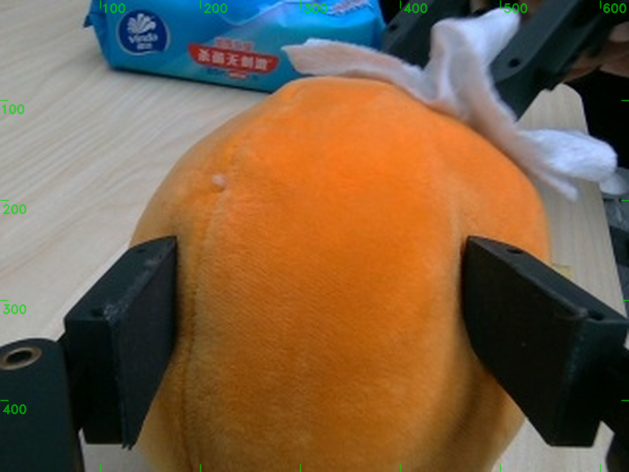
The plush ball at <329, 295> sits eight centimetres from the camera.
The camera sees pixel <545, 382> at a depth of seven centimetres.
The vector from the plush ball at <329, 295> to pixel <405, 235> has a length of two centimetres.
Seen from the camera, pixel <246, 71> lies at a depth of twenty-nine centimetres.
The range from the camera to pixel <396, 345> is eight centimetres.
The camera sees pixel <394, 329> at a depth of eight centimetres.
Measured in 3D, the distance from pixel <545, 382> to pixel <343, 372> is three centimetres.
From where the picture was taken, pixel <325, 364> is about seven centimetres away.
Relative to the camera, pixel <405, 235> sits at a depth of eight centimetres.
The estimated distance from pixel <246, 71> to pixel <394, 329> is twenty-six centimetres.
